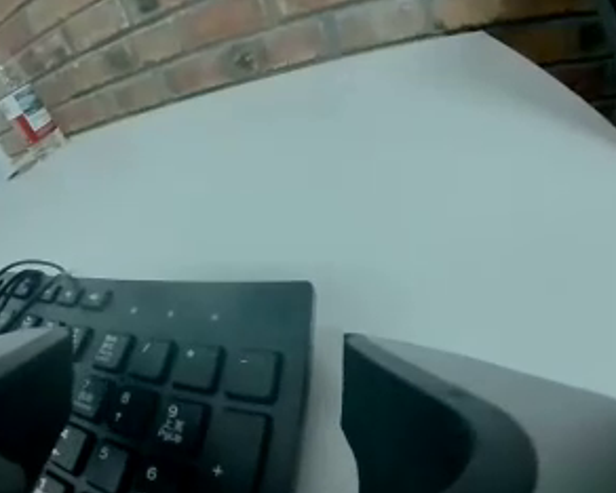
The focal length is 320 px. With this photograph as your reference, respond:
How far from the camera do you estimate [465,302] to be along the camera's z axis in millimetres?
129

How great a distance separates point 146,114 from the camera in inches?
15.53

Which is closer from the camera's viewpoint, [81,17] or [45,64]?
[81,17]

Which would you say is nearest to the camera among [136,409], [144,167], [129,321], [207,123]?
[136,409]

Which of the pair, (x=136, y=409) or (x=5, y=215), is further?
(x=5, y=215)

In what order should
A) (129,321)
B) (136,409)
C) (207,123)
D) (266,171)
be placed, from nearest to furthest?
(136,409)
(129,321)
(266,171)
(207,123)

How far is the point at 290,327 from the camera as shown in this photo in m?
0.108

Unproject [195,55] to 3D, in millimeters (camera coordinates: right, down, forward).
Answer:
(-136, -247, 347)

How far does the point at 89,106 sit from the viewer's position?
0.397 meters

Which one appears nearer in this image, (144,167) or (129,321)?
(129,321)

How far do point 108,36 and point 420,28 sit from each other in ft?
1.336

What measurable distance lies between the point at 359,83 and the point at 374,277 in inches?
8.60

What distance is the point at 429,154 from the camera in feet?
0.634

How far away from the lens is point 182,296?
0.121m

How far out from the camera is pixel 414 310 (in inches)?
5.18

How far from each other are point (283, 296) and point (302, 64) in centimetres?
34.0

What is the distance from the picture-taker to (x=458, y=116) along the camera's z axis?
0.214 m

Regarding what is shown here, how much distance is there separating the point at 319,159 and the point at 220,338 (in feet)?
0.479

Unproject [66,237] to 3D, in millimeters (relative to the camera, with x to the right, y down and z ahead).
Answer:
(-198, -1, 217)

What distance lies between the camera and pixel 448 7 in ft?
1.000

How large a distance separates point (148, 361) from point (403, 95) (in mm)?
259

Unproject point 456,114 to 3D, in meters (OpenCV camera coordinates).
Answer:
(0.108, -0.087, 0.215)

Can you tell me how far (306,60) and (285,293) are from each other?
1.114 ft
